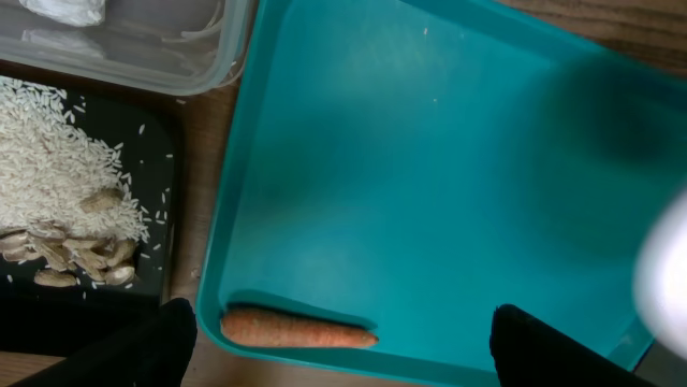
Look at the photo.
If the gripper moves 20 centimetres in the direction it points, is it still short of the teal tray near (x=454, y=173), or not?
No
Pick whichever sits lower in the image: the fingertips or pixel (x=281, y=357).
Pixel (x=281, y=357)
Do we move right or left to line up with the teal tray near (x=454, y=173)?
Right
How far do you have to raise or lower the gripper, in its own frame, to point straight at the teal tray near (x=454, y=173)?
Down by 2.9 centimetres
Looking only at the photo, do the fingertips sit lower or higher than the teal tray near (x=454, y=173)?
Lower
